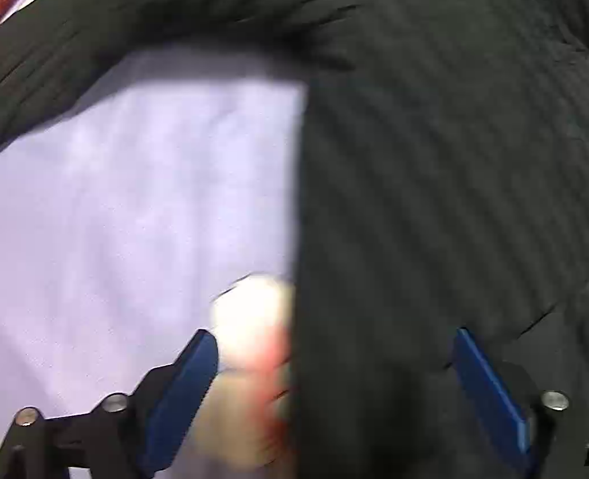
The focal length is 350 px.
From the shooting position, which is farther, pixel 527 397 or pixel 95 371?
pixel 95 371

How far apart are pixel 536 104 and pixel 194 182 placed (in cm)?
26.7

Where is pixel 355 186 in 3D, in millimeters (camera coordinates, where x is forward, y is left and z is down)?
(200, -35, -31)

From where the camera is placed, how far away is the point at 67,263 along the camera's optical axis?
189mm

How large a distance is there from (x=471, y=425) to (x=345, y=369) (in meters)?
0.094

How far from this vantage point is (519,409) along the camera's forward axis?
2.68 inches

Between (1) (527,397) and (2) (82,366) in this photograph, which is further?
(2) (82,366)

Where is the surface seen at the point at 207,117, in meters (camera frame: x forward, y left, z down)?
(0.211, 0.057, -0.076)

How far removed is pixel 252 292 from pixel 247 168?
72 millimetres

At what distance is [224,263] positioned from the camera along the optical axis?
0.641 feet

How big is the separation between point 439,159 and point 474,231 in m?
0.051

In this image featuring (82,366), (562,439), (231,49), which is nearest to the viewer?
(562,439)

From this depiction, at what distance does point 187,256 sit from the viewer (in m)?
0.195

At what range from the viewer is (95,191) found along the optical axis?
198mm

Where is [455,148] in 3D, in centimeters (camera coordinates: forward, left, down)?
(20.9, -10.5, -6.0)

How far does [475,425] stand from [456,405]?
23 millimetres

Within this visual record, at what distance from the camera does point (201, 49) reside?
0.220 m

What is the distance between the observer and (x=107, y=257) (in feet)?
0.628

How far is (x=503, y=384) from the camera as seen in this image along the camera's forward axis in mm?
80

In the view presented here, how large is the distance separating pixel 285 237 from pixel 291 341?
0.058 metres

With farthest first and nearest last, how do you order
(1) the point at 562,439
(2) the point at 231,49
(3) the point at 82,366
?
(2) the point at 231,49 → (3) the point at 82,366 → (1) the point at 562,439

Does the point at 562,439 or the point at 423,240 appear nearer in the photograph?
the point at 562,439

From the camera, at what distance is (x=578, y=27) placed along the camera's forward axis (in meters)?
0.250
